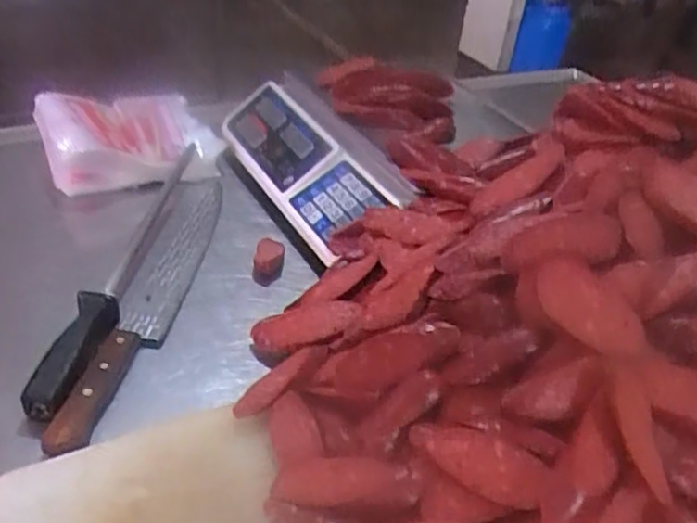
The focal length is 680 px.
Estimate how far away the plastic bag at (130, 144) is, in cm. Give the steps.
Edge pixels: (43, 144), (226, 144)
Real span ≈ 21.9 cm
Span in the image = 226 − 43 = 183 px
Distance from the camera = focal length × real span ÷ span in the image = 680 × 21.9 ÷ 183 = 81.4 cm
